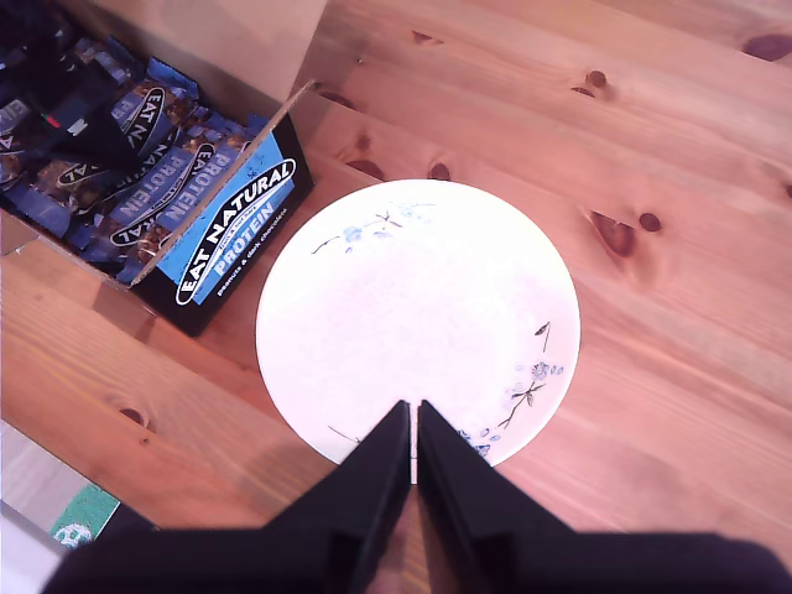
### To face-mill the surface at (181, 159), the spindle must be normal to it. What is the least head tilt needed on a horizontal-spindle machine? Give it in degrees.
85°

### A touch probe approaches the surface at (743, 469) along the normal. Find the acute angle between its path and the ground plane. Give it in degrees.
90°

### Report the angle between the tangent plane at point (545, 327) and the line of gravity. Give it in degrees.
46°

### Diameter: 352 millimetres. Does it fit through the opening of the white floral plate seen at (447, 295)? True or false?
false

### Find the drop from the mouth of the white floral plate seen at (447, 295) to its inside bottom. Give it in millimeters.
29 millimetres

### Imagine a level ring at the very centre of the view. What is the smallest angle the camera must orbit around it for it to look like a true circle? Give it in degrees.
23°

